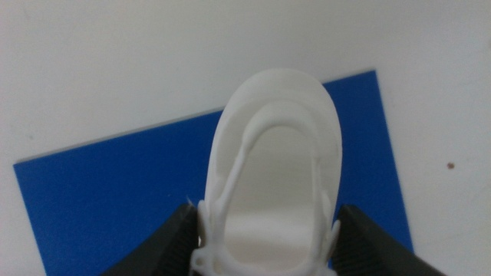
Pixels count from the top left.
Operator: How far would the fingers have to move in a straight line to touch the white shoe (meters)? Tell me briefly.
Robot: Around 0.007 m, I'd say.
